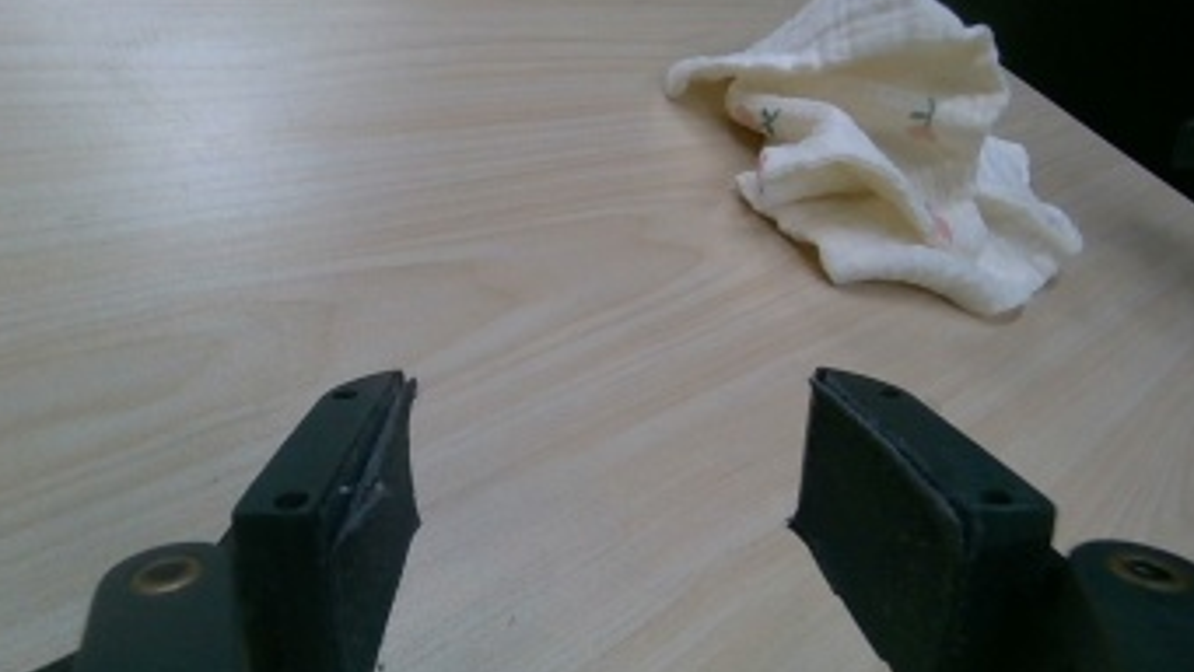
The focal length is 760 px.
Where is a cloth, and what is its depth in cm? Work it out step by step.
Location: (866, 89)
Endpoints: (795, 14), (1006, 310)
Span in pixels = √((1006 - 795)² + (310 - 14)²) = 364 px
True span ≈ 15.3 cm
Depth = focal length × true span / span in pixels = 760 × 15.3 / 364 = 31.9 cm
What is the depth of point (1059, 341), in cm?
31.3
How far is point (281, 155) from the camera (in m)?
0.23
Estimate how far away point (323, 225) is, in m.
0.22
